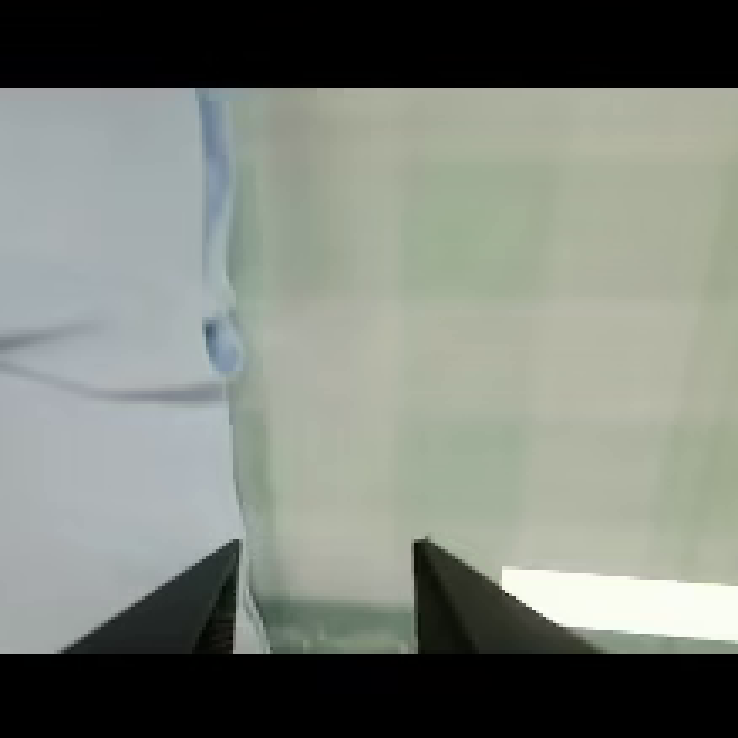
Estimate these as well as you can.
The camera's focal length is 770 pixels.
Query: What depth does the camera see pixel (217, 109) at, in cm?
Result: 22.0
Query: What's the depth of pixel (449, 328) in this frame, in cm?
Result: 24.2
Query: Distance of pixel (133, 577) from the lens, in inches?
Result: 11.6
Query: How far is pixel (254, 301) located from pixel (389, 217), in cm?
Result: 5.0
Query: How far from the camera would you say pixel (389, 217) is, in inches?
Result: 9.0
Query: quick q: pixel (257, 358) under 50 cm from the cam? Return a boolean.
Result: true
